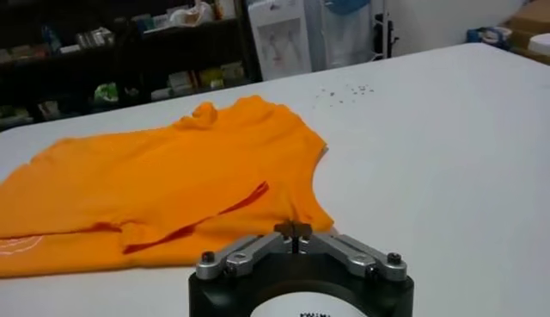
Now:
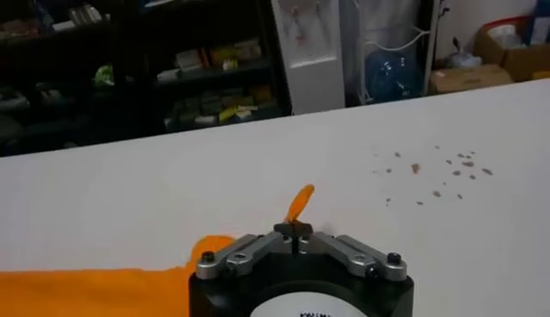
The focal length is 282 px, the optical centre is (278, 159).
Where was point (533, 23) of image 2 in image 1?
hidden
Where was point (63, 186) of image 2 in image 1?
[91, 130]
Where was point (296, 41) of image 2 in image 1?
[273, 62]
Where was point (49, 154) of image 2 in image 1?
[75, 118]
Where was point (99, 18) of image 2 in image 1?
[102, 42]
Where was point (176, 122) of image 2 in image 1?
hidden
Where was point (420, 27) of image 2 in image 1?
[376, 51]
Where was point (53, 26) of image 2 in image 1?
[60, 49]
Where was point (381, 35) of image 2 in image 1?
[346, 60]
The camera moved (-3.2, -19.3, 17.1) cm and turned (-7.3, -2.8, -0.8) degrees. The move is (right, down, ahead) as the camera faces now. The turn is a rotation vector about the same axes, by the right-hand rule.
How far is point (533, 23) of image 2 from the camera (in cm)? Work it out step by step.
Match in image 1: hidden, so can't triangulate
Depth: about 151.1 cm
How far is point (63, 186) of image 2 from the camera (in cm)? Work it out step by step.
Match in image 1: (91, 130)
Lens distortion: small
With the camera's turn undone = (91, 130) rotated by (7.3, 2.8, 0.8) degrees = (107, 92)
Disparity in y = 92 - 186 = -94 px
Pixels from centre = 92 - 159 = -67 px
Depth = (focal length * move down - pixels from centre * move ahead) / disparity = (282 * (-19.3) - (-67) * 17.1) / (-94) = (-5442.6 - (-1145.7)) / (-94) = -4296.9 / (-94) = 45.7 cm
